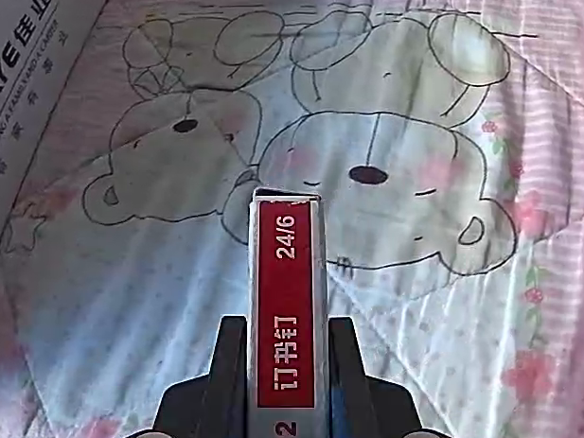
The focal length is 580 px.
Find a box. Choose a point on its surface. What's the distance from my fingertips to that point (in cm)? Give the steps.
Where the fingertips would meet: pixel (287, 344), depth ≈ 12.9 cm
Box: pixel (286, 249), depth ≈ 11.0 cm
Ahead = object depth − fingertip depth = 11.0 − 12.9 = -1.9 cm
Right of the fingertips ≈ 0.0 cm
Down from the fingertips ≈ -2.4 cm
Distance = √(ahead² + right² + down²) = √((-1.9)² + 0.0² + (-2.4)²) = 3.1 cm
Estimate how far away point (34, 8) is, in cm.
26.4
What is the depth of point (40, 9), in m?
0.269
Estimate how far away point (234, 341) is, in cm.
11.0
